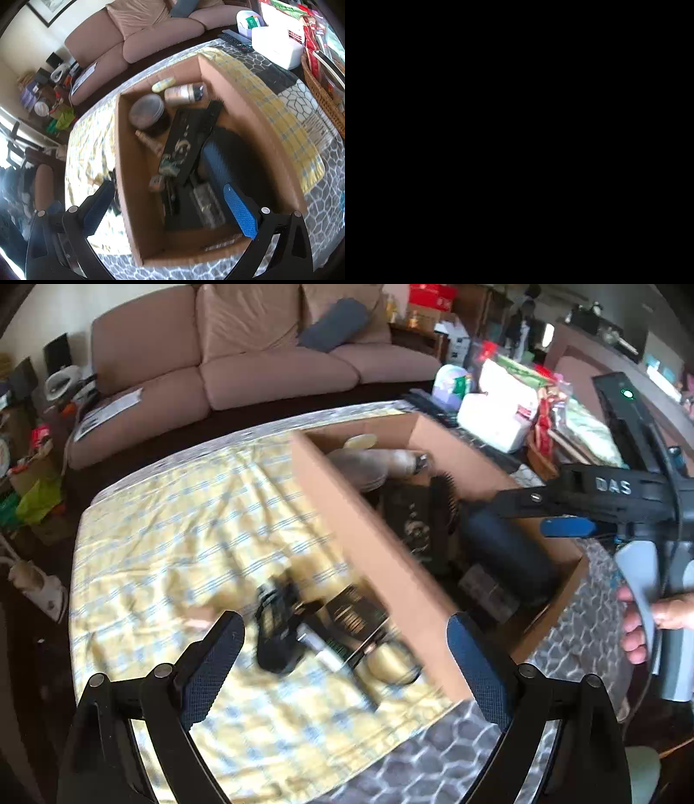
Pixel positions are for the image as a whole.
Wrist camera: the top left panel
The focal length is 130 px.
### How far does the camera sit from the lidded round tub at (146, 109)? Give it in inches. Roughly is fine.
The camera is 11 in from the lidded round tub at (146, 109).

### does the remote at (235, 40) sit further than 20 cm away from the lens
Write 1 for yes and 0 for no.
1

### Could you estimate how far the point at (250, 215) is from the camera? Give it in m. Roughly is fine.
0.06 m or so.

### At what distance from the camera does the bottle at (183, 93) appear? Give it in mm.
It's 278 mm away.

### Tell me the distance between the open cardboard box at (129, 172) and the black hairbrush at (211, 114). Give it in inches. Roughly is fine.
roughly 7 in

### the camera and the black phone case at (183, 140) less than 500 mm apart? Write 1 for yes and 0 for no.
1

